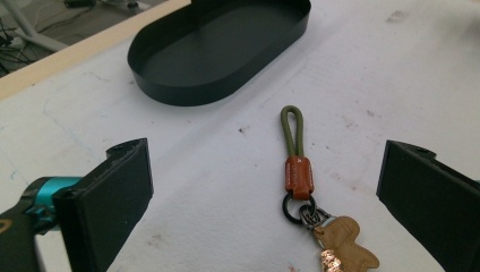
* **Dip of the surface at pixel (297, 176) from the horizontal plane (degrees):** 7
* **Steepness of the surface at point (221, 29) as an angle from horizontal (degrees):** 1
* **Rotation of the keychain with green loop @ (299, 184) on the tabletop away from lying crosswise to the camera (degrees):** 88
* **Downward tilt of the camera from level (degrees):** 53
